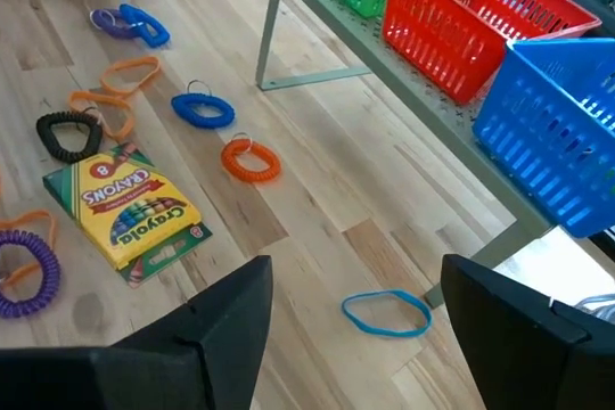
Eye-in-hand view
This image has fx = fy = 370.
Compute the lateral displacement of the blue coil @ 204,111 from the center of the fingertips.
Maybe 0.142 metres to the left.

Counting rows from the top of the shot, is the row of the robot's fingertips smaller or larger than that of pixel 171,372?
The row number is smaller for the robot's fingertips.

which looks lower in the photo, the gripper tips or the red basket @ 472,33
The gripper tips are lower in the photo.

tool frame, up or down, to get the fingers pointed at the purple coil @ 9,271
In the gripper's frame, pointing straight at the purple coil @ 9,271 requires the gripper to move down.

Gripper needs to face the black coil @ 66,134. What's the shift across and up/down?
The move is 0.242 metres to the left and 0.000 metres up.

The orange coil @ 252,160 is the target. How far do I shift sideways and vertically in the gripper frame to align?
Aligning the claw with the orange coil @ 252,160 in the end effector's frame takes 0.087 metres to the left and 0.031 metres down.

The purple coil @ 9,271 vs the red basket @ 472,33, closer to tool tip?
It's the red basket that's closer.

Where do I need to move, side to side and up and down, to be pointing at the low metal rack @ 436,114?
Shift 0.063 metres to the right and 0.025 metres up.

